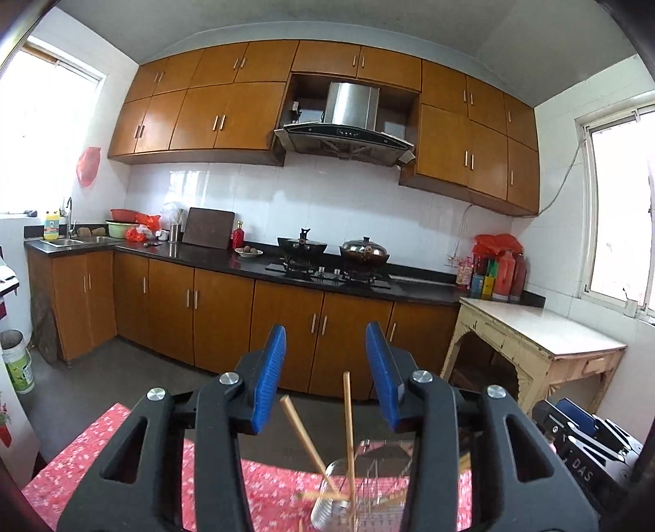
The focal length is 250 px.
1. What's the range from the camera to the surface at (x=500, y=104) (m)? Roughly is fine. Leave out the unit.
1.3
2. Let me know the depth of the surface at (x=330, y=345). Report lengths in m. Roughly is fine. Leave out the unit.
1.3
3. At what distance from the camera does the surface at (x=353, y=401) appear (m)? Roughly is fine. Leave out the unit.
1.4
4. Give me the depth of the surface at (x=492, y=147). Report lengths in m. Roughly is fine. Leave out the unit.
1.3
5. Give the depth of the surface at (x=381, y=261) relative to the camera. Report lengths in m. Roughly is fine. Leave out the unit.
1.5
